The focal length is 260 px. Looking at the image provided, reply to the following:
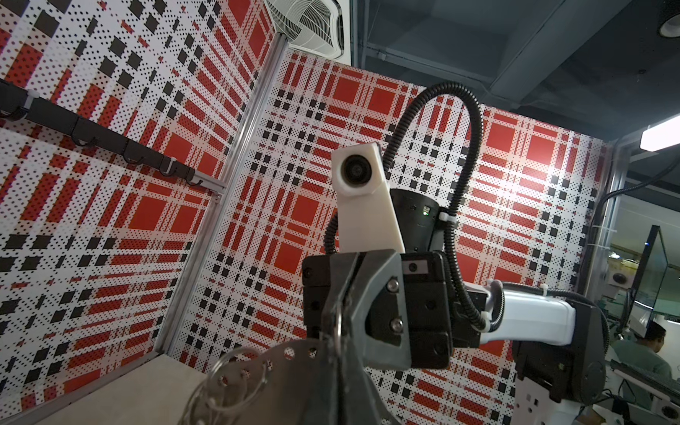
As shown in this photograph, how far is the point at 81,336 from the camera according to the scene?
524mm

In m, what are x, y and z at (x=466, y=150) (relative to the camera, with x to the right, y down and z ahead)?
(0.369, -0.168, 0.754)

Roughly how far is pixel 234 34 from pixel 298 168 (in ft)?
1.17

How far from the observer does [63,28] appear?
0.34 m

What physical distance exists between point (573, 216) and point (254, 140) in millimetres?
944

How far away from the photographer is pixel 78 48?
0.36 meters

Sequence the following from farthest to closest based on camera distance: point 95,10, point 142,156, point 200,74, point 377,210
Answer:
point 200,74 → point 142,156 → point 95,10 → point 377,210

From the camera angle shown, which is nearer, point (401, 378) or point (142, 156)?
point (142, 156)

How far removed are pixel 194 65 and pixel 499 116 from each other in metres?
0.81

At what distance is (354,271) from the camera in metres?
0.14

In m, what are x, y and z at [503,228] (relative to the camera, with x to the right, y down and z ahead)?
(0.455, 0.041, 0.726)

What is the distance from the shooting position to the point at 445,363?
15.9 centimetres

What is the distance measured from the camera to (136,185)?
1.710 ft

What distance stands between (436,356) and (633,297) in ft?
2.18

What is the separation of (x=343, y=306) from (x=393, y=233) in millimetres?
83

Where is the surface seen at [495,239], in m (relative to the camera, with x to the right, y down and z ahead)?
(0.433, 0.071, 0.724)

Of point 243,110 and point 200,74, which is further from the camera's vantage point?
point 243,110

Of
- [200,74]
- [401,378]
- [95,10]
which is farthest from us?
[401,378]

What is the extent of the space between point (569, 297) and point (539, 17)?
265.7 centimetres

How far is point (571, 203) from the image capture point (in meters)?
0.72

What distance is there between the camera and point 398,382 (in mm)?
702

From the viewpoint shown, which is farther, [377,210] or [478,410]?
[478,410]

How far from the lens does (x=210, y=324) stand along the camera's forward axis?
758 millimetres
